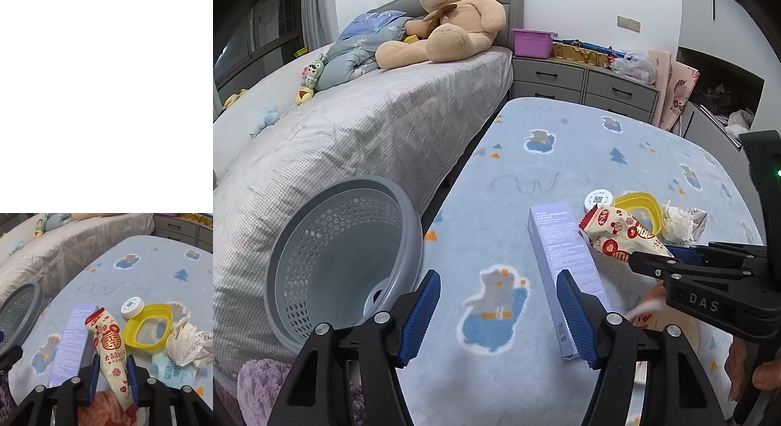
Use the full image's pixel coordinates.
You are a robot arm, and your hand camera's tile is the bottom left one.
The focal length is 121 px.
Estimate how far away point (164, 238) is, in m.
0.353
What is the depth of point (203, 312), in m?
0.176
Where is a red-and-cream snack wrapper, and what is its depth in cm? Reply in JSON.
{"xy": [111, 341], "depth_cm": 11.5}
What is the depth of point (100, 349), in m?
0.116
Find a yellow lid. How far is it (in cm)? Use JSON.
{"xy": [168, 318], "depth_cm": 14.4}
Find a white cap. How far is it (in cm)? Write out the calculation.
Location: (132, 306)
Edge pixels: (123, 316), (141, 299)
Span in the image = √((141 − 123)² + (316 − 299)²) = 25 px
Physical span ≈ 3.8 cm
Depth = focal length × physical span / span in the image = 121 × 3.8 / 25 = 18.4 cm
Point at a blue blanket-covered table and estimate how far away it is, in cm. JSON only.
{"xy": [152, 275], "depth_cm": 24.4}
